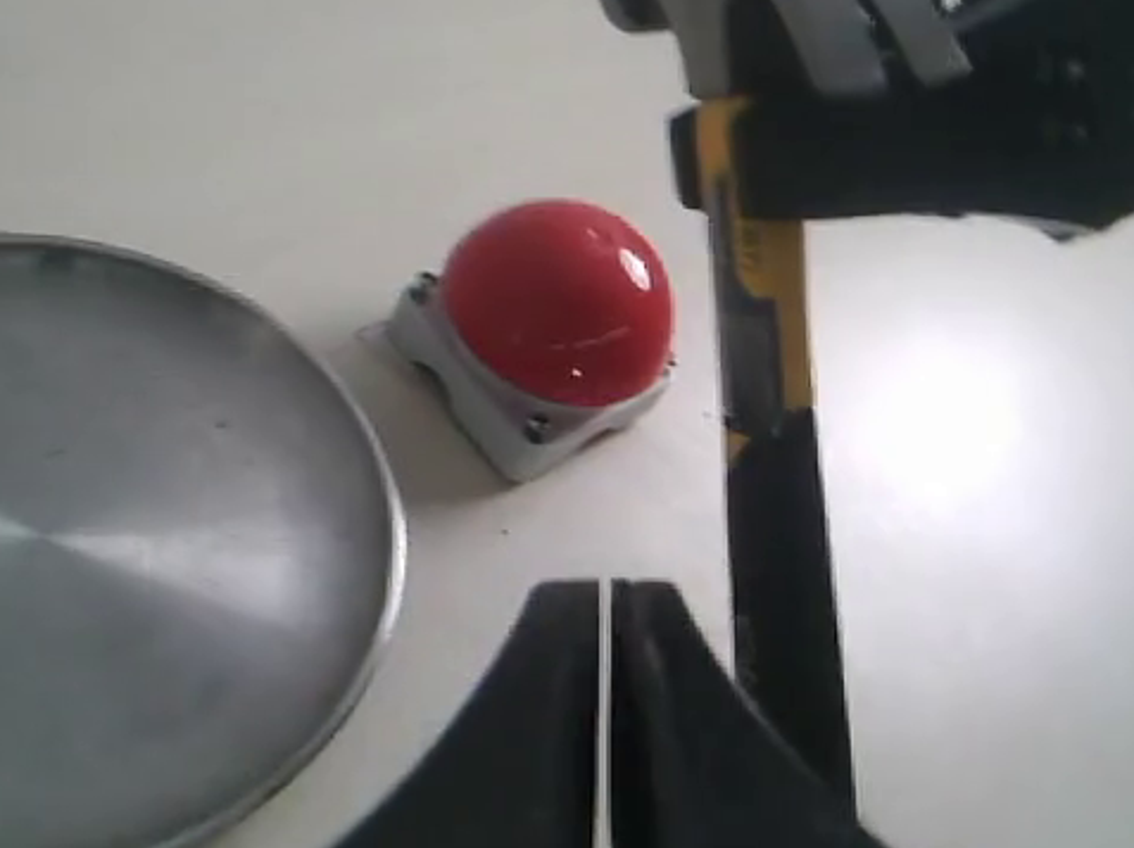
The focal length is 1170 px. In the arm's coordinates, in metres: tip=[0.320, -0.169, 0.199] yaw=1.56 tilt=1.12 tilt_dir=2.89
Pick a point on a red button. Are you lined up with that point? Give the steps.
Red button: pixel (552, 300)
Spot straight below the gripper: below the image
Error right in the image: about 0.065 m
Error up in the image: about 0.223 m
Image right, in the arm's axes = (cos(yaw), sin(yaw)) = (cos(1.56), sin(1.56)) = (0.011, 1.000)
Image up, in the arm's axes = (-sin(yaw), cos(yaw)) = (-1.000, 0.011)
Move = error right * image right + error up * image up = 0.065 * (0.011, 1.000) + 0.223 * (-1.000, 0.011) = (-0.222, 0.067) m
Target = tip + move = (0.320, -0.169) + (-0.222, 0.067) = (0.098, -0.102) m
Distance to move = sqrt((-0.222)^2 + 0.067^2) = 0.232 m
Lined up (within 0.02 m)? 0.232 >= 0.02, so no
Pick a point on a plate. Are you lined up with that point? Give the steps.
Plate: pixel (63, 552)
Spot straight below the gripper: below the image
Error right in the image: about -0.059 m
Error up in the image: about 0.120 m
Image right, in the arm's axes = (cos(yaw), sin(yaw)) = (cos(1.56), sin(1.56)) = (0.011, 1.000)
Image up, in the arm's axes = (-sin(yaw), cos(yaw)) = (-1.000, 0.011)
Move = error right * image right + error up * image up = -0.059 * (0.011, 1.000) + 0.120 * (-1.000, 0.011) = (-0.121, -0.058) m
Target = tip + move = (0.320, -0.169) + (-0.121, -0.058) = (0.199, -0.227) m
Distance to move = sqrt((-0.121)^2 + (-0.058)^2) = 0.134 m
Lined up (within 0.02 m)? 0.134 >= 0.02, so no
